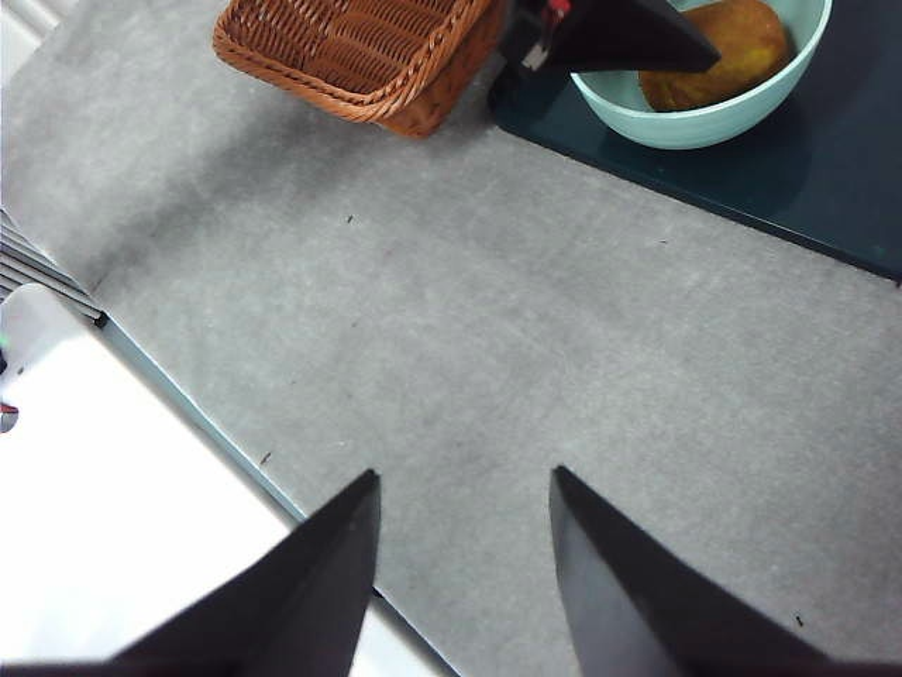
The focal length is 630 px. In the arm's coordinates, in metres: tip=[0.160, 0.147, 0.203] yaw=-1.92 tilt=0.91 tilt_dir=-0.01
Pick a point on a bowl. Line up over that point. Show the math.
Bowl: at (705, 120)
Going straight down, the gripper lands at: (628, 585)
Error right in the picture ≈ 0.065 m
Error up in the picture ≈ 0.186 m
Picture right, in the arm's axes = (cos(yaw), sin(yaw)) = (cos(-1.92), sin(-1.92)) = (-0.342, -0.940)
Picture up, in the arm's axes = (-sin(yaw), cos(yaw)) = (0.940, -0.342)
Move = error right · picture right + error up · picture up = 0.065 · (-0.342, -0.940) + 0.186 · (0.940, -0.342) = (0.153, -0.125) m
Goal = tip + move = (0.160, 0.147) + (0.153, -0.125) = (0.313, 0.022) m
Distance to move = √(0.153² + (-0.125)²) = 0.198 m
Already lined up (within 0.02 m)? 0.198 ≥ 0.02, so no
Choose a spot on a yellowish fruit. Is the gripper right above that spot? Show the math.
Yellowish fruit: at (749, 43)
Going straight down, the gripper lands at: (628, 585)
Error right in the picture ≈ 0.090 m
Error up in the picture ≈ 0.226 m
Picture right, in the arm's axes = (cos(yaw), sin(yaw)) = (cos(-1.92), sin(-1.92)) = (-0.342, -0.940)
Picture up, in the arm's axes = (-sin(yaw), cos(yaw)) = (0.940, -0.342)
Move = error right · picture right + error up · picture up = 0.090 · (-0.342, -0.940) + 0.226 · (0.940, -0.342) = (0.182, -0.162) m
Goal = tip + move = (0.160, 0.147) + (0.182, -0.162) = (0.342, -0.015) m
Distance to move = √(0.182² + (-0.162)²) = 0.244 m
Lined up (within 0.02 m)? 0.244 ≥ 0.02, so no
